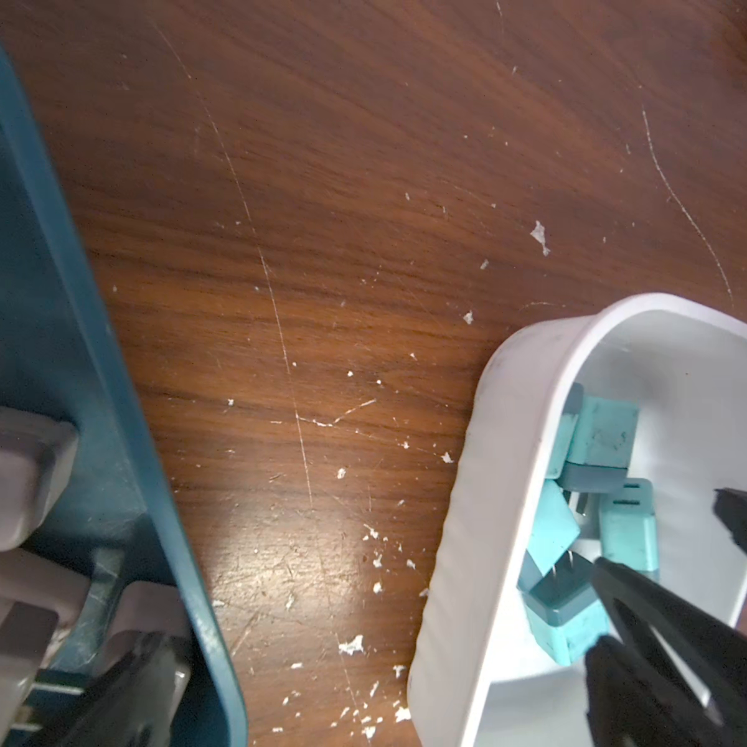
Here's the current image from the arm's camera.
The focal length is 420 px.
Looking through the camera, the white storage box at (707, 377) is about 8.8 inches away.
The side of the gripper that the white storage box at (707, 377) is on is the right.
